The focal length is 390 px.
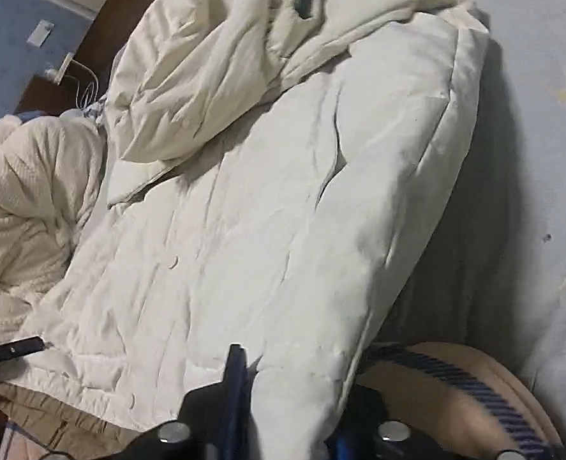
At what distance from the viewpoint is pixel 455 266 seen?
0.192 m

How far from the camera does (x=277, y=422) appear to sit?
0.285 feet

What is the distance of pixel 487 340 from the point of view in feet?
0.539

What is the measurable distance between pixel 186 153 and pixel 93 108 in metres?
1.288

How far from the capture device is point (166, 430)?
75mm

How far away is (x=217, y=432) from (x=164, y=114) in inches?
12.02

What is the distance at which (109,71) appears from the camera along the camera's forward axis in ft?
4.914

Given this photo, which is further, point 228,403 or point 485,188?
point 485,188

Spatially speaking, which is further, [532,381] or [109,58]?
[109,58]

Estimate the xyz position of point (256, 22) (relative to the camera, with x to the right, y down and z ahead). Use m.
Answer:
(-0.024, -0.184, 0.313)

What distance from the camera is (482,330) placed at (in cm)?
16.9

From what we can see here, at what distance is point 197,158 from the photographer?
0.401 metres

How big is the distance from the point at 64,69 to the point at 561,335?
1961 millimetres

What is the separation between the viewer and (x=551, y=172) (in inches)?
6.61

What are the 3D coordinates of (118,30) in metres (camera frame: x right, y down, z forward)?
(-0.661, -0.817, 1.347)

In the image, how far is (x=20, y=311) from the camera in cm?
74.6

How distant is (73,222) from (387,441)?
106.5cm

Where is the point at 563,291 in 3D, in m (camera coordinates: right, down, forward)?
(0.129, 0.026, 0.145)

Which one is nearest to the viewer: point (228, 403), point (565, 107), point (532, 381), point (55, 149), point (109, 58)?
point (228, 403)

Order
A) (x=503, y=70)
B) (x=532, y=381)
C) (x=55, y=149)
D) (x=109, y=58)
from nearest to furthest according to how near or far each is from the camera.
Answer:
(x=532, y=381) → (x=503, y=70) → (x=55, y=149) → (x=109, y=58)

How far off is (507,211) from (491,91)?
8.2 centimetres

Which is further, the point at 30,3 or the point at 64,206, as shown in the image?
the point at 30,3

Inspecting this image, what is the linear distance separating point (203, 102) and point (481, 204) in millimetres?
239
